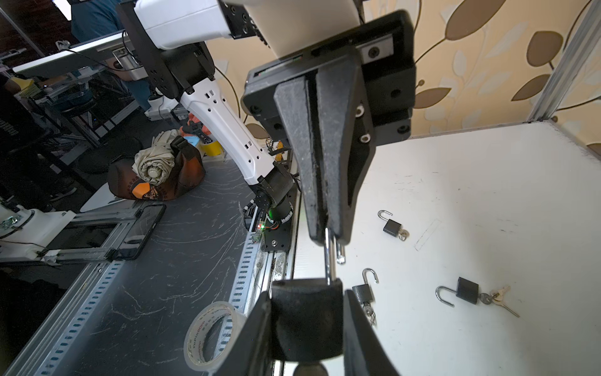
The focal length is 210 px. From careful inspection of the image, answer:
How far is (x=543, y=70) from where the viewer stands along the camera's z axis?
1.890 feet

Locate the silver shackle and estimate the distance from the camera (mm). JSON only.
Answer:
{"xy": [330, 257], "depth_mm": 96}

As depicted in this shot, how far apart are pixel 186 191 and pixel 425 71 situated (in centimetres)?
80.4

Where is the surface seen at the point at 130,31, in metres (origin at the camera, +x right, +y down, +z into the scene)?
(-0.248, -0.196, 0.293)

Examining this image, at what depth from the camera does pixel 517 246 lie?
398 mm

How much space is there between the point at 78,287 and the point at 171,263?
0.813 feet

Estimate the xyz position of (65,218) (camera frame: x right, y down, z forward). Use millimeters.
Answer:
(-783, 107, 677)

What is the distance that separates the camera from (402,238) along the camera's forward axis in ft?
1.477

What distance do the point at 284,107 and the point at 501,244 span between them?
0.507 metres

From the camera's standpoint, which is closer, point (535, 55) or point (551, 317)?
point (551, 317)

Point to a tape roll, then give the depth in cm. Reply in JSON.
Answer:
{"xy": [213, 335], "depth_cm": 39.6}

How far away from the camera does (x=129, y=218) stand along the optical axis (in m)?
0.650

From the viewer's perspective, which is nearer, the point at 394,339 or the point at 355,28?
the point at 355,28

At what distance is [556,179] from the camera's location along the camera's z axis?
475 mm

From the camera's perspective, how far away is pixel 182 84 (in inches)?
13.38

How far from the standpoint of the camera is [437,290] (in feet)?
1.231

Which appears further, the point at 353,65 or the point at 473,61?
the point at 473,61

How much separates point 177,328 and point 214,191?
13.95 inches

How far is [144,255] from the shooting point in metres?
0.558

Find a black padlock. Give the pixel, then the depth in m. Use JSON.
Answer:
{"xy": [307, 312], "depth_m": 0.082}
